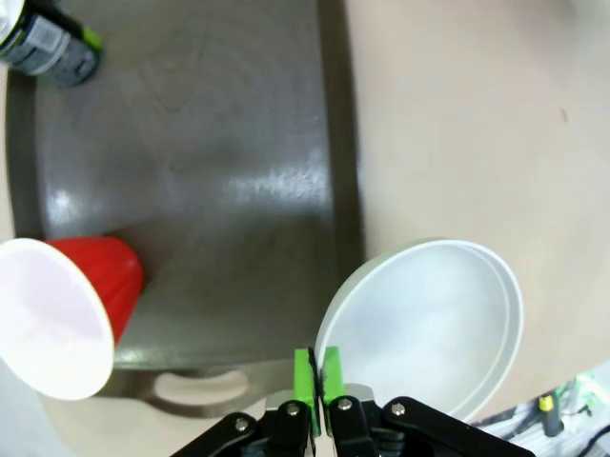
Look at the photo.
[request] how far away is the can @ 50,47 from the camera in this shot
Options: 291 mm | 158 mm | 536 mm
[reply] 158 mm
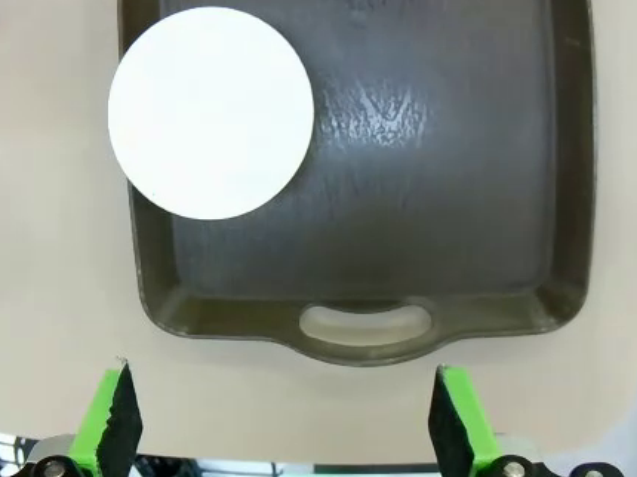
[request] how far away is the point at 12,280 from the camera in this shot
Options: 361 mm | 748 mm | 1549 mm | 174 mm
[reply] 361 mm
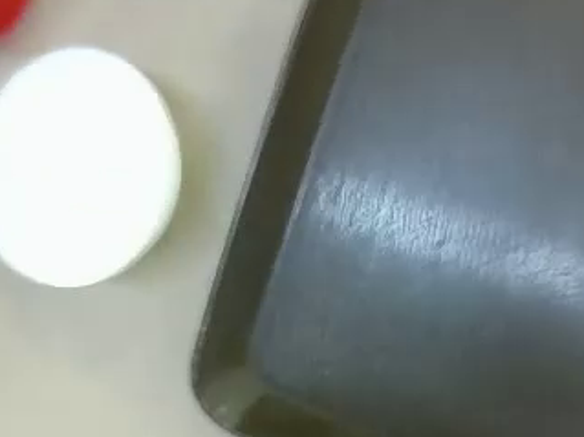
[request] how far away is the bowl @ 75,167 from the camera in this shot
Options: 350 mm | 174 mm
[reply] 350 mm
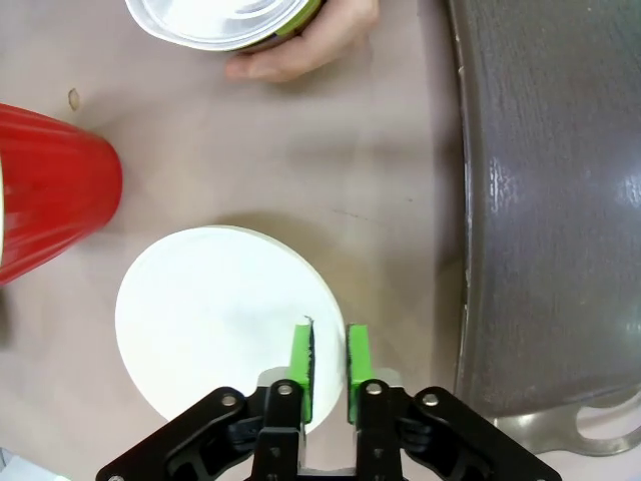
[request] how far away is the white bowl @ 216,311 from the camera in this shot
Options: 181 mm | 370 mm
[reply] 181 mm
